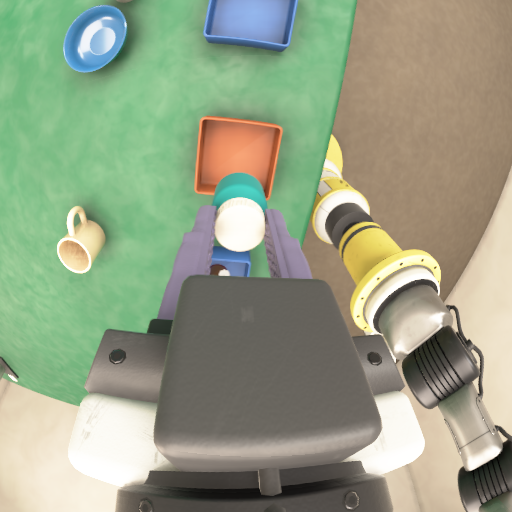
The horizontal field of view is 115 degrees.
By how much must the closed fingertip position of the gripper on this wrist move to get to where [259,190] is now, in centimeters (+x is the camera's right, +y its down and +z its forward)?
(1.3, -2.1, 0.6)

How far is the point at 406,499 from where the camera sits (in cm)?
129.9

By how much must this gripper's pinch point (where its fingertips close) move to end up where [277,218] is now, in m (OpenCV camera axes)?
(0.023, 0.002, -0.016)

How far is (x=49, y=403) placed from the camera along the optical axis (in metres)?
1.621

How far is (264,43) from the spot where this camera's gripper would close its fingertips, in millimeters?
225

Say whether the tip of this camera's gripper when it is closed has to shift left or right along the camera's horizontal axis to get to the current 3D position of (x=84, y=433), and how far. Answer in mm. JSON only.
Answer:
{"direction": "left", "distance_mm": 24}

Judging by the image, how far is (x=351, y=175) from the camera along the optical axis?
3.754 ft

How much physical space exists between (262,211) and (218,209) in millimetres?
28

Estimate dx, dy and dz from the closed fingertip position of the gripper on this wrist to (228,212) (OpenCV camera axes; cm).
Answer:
(-0.5, -0.1, -1.9)

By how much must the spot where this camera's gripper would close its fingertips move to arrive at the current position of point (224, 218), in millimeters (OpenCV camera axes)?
(-8, 2, -17)

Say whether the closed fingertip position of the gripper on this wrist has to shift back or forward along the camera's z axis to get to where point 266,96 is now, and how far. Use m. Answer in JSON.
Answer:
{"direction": "forward", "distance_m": 0.121}

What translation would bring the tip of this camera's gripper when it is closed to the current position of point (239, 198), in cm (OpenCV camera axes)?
(0.0, -1.1, -1.1)

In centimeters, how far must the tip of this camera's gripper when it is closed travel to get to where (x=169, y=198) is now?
23.4

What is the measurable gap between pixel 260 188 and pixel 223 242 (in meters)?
0.052

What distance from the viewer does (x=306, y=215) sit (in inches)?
15.40

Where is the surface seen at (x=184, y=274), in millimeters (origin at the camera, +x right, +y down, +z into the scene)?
(-29, 7, 99)

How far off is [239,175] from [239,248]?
0.195 feet

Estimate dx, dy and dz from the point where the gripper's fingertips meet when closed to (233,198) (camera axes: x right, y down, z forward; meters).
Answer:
(-0.003, -0.011, -0.011)

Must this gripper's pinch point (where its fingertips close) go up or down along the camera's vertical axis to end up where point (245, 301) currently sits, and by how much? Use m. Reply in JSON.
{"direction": "down", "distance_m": 0.033}

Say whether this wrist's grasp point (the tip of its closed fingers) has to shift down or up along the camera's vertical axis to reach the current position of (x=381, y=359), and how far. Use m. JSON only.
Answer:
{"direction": "down", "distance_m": 0.053}
